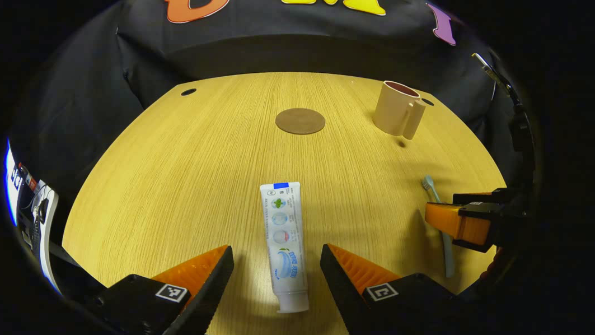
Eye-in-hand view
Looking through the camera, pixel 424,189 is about 209mm away.
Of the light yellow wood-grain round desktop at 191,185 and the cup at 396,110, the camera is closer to the light yellow wood-grain round desktop.
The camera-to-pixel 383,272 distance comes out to 88mm.
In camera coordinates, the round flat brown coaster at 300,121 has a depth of 298mm.
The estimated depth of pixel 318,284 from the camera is 131mm.
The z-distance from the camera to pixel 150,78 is 448mm.
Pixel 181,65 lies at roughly 441mm from the camera.
